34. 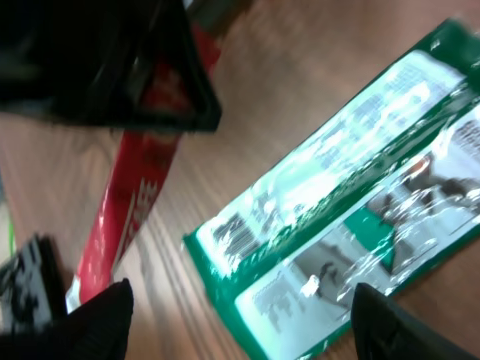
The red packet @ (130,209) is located 6 cm from the end effector's fingertips.
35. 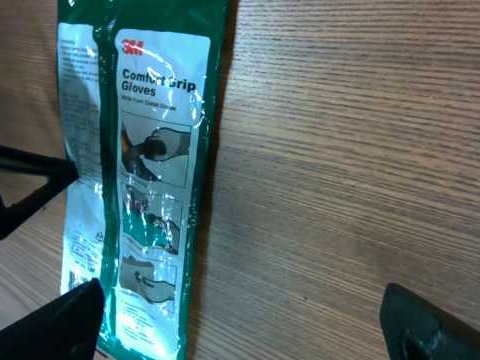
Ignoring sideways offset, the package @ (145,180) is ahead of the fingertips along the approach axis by 11 cm.
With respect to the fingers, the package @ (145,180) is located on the left.
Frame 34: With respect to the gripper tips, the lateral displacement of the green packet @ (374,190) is 9 cm to the right.
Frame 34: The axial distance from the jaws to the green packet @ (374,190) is 14 cm.
